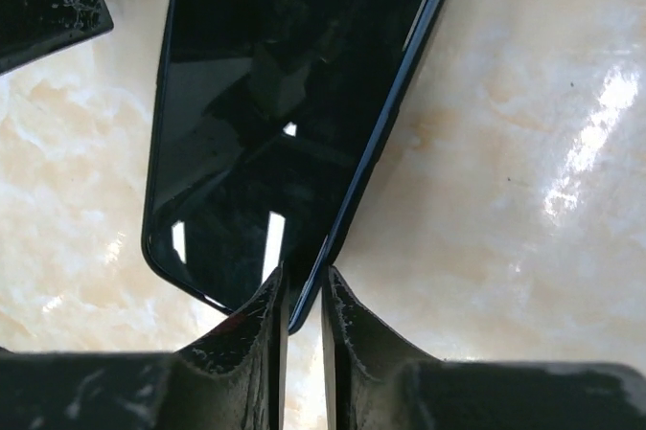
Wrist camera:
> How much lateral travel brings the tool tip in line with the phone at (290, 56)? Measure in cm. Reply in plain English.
For the phone at (290, 56): 0.4 centimeters left.
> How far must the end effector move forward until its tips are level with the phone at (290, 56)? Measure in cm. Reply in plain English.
4.2 centimeters or so.
